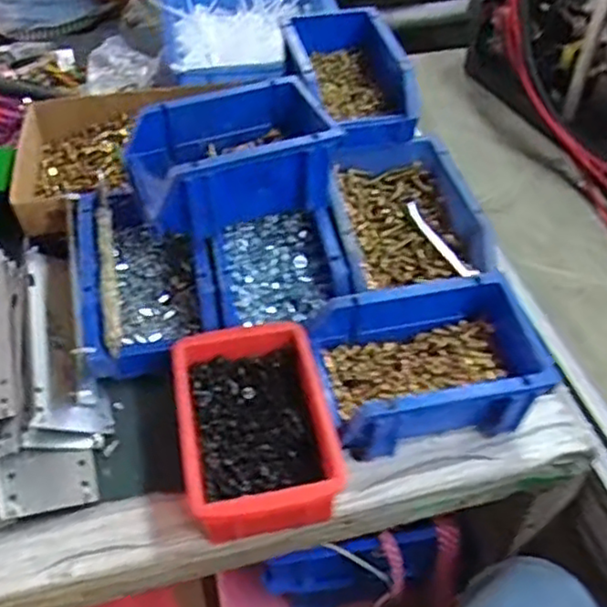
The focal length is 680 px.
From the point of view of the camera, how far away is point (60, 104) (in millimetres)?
707

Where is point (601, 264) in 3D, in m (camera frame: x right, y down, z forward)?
(0.293, -0.038, 0.667)

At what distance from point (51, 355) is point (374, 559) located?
347mm

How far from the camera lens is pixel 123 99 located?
733 mm

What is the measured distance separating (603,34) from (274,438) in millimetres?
619

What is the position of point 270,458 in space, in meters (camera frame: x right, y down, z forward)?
(-0.022, 0.106, 0.466)

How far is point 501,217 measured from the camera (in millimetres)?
691

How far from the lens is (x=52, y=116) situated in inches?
27.91

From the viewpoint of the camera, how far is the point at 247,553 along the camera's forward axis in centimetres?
47.0

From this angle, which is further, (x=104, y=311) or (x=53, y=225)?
(x=53, y=225)

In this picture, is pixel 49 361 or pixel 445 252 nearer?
pixel 49 361

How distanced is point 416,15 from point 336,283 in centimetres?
94.9

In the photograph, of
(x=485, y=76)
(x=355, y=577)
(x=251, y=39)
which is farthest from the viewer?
(x=485, y=76)

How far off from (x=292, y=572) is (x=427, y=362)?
0.944ft

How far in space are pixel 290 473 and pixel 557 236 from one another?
396 mm

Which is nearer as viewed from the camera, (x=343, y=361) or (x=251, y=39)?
(x=343, y=361)

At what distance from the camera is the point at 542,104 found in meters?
0.754

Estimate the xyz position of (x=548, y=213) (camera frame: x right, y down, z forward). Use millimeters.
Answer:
(255, -94, 710)

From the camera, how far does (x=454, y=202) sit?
60.8cm

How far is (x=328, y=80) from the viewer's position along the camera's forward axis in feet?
2.261

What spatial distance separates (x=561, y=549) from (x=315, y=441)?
10.68 inches

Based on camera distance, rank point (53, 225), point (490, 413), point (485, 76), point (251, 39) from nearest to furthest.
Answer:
point (490, 413)
point (53, 225)
point (251, 39)
point (485, 76)

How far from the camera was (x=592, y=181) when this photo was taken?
28.38 inches
